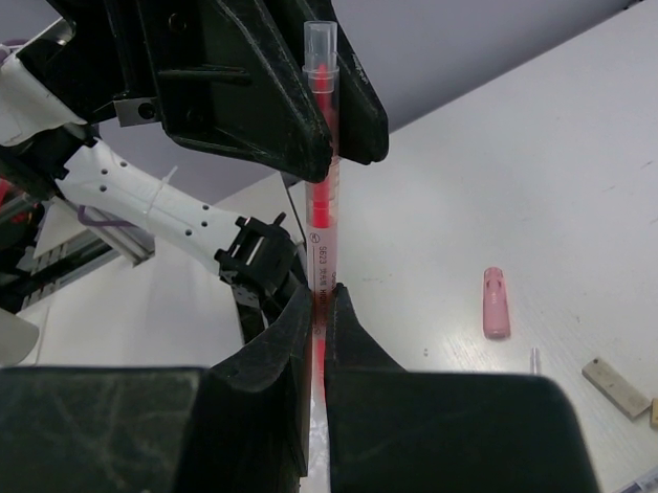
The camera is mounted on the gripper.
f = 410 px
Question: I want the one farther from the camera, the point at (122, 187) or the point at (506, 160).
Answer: the point at (506, 160)

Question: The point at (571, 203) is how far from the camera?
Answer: 19.5 inches

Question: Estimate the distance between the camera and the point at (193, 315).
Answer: 24.9 inches

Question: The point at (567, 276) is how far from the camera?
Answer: 17.5 inches

